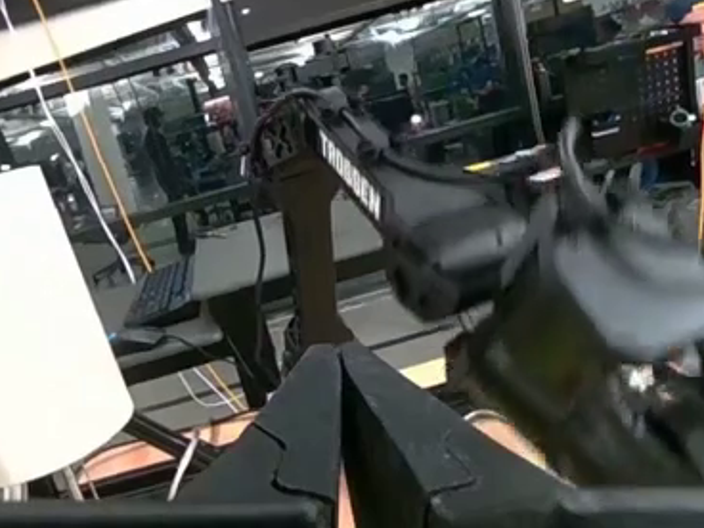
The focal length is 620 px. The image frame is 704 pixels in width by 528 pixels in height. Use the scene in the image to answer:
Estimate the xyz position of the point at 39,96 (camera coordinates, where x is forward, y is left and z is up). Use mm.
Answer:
(3449, 1834, 984)

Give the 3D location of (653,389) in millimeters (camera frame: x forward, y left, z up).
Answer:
(328, -149, -63)

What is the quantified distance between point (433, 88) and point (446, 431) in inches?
158.92

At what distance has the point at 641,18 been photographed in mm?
3959

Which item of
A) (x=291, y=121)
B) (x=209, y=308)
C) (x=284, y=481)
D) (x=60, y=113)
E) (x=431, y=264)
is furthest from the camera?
(x=60, y=113)

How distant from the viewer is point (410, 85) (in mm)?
3904

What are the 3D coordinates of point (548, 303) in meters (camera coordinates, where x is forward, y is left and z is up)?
(0.327, -0.098, -0.020)

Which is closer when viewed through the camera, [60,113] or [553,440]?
[553,440]

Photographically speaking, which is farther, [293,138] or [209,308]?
[209,308]

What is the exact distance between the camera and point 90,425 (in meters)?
0.533

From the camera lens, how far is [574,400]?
32.6 cm

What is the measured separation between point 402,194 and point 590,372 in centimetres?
16.4

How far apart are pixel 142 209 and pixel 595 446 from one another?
368.8 centimetres

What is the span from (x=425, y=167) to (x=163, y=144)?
348.5cm

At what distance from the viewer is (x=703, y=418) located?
324mm

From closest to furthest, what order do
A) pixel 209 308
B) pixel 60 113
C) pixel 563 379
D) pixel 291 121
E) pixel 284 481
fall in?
pixel 284 481 → pixel 563 379 → pixel 291 121 → pixel 209 308 → pixel 60 113

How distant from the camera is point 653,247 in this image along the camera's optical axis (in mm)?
310

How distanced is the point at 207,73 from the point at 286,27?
0.527m

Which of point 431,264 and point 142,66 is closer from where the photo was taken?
point 431,264

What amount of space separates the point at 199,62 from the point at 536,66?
2.049 meters

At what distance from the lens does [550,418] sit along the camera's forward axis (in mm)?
334

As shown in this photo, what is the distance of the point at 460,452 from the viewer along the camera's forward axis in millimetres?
68

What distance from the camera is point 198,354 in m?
1.150
